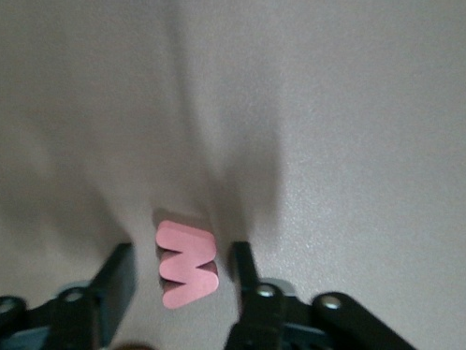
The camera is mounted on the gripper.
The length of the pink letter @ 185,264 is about 1.3 in.
